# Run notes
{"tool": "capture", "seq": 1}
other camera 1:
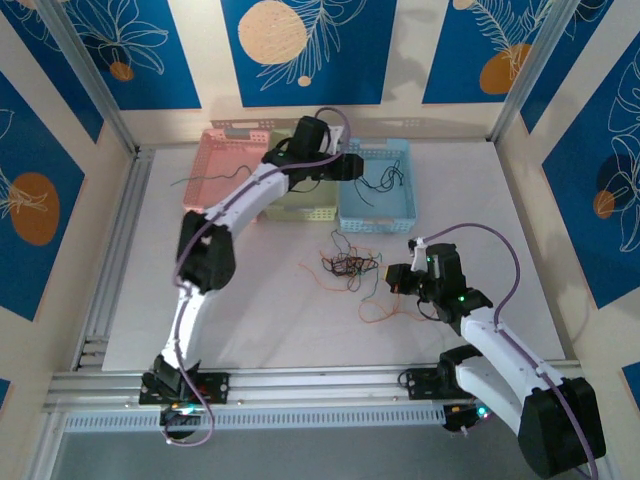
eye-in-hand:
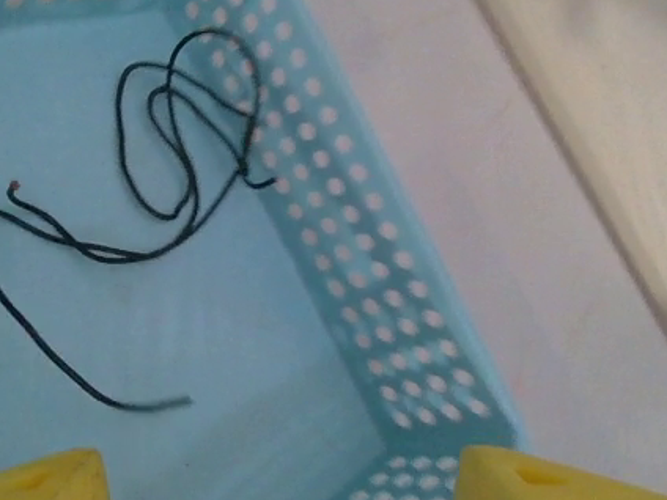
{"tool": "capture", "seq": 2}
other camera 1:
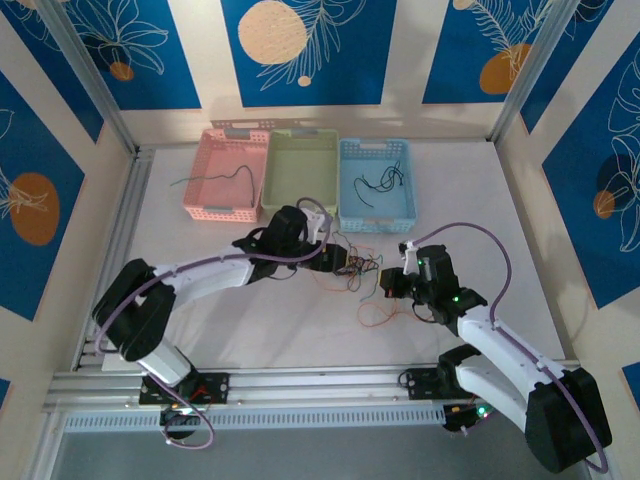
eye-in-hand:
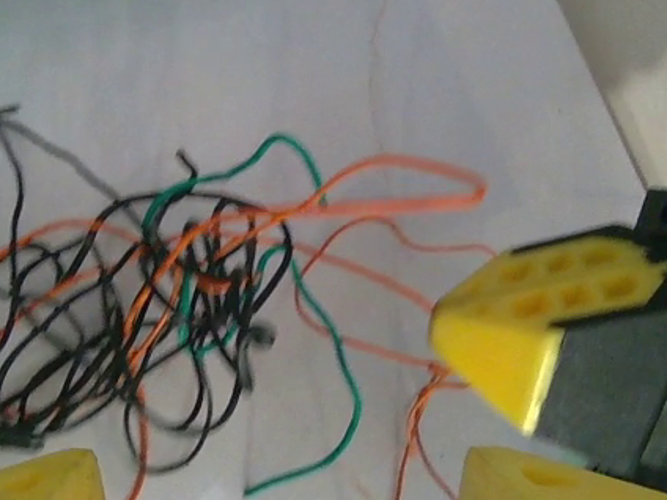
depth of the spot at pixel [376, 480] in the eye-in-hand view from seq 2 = 27.3 centimeters
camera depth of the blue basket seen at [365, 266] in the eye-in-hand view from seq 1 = 29.8 centimeters
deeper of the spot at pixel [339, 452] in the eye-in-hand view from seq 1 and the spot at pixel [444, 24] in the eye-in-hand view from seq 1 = the spot at pixel [444, 24] in the eye-in-hand view from seq 1
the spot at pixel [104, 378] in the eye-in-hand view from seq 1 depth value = 24.9 centimeters
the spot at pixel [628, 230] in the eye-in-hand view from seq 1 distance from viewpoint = 57.0 centimeters
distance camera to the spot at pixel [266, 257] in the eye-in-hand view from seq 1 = 31.9 centimeters
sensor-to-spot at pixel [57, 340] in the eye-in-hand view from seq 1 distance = 24.1 centimeters
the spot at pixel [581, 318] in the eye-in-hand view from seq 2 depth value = 17.0 centimeters
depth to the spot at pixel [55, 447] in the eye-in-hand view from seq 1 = 22.9 centimeters
